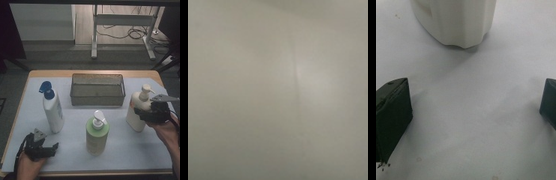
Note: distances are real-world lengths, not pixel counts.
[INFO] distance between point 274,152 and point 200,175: 0.6 inches
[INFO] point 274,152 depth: 2.4 inches
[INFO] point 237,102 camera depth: 2.4 inches
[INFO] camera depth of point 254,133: 2.4 inches
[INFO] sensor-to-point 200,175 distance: 2.3 inches
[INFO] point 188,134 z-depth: 2.4 inches
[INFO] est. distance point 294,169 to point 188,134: 0.9 inches
